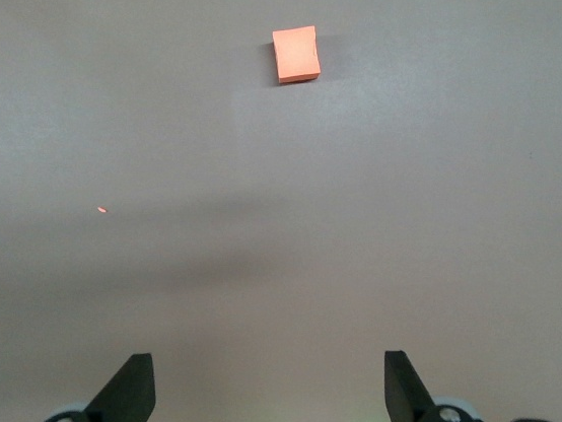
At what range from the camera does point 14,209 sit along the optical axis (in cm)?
66.2

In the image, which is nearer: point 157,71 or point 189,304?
point 157,71

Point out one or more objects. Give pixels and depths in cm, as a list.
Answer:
- orange block (297, 54): 55.4 cm

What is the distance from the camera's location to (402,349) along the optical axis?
68.6 centimetres

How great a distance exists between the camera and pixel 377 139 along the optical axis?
621 millimetres

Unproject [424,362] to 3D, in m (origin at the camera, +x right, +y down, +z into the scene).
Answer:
(0.258, 0.272, 0.689)

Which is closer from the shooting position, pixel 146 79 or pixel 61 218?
pixel 146 79

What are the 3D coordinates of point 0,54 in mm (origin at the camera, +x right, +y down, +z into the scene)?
(-431, -241, 617)

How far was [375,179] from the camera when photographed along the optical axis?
63.3cm

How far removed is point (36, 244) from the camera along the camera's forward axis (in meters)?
0.673

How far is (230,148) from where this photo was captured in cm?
63.2

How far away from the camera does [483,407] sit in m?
0.702

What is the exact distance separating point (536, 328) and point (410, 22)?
56.2 centimetres

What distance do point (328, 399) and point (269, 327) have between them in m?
0.178

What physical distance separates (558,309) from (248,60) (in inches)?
26.59

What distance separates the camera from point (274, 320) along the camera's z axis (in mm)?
684

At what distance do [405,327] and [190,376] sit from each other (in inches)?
15.55

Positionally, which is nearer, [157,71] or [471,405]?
[157,71]
